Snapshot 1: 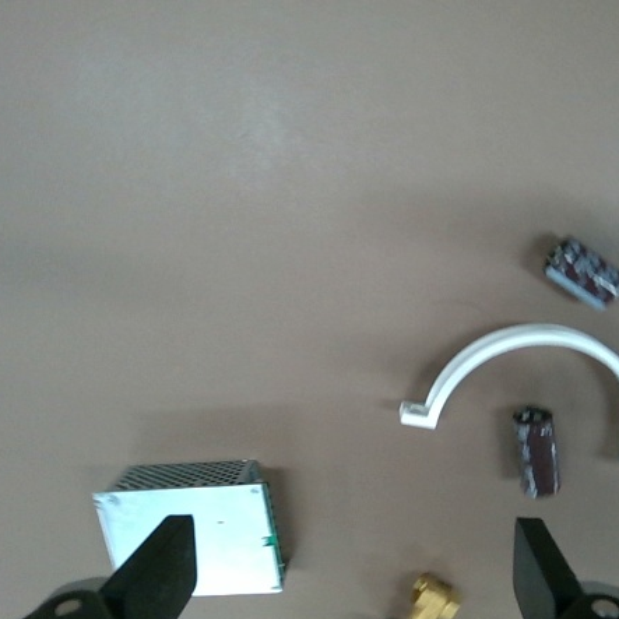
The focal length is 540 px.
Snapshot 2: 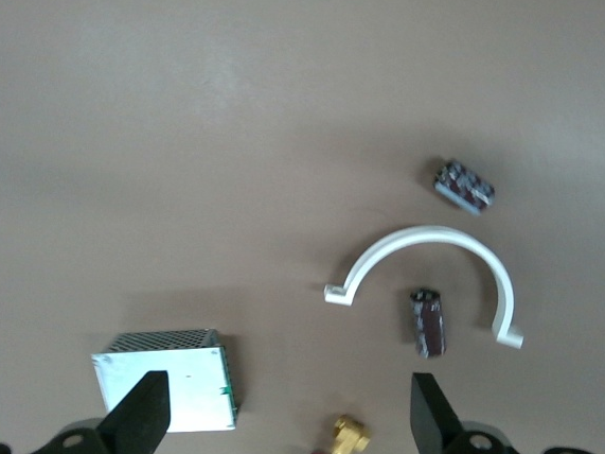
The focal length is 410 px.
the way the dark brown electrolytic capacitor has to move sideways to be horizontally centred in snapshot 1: left.
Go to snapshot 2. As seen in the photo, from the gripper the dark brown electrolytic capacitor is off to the right.
